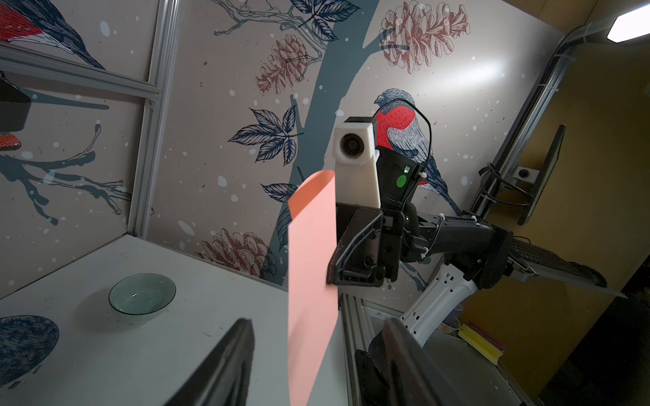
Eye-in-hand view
The depth of the point at (293, 28) is 618 millimeters.
The depth of the point at (55, 221) is 528 millimeters.
The depth of the point at (158, 254) is 676 millimeters.
The depth of the point at (321, 108) is 670 millimeters.
The depth of the point at (223, 75) is 648 millimeters.
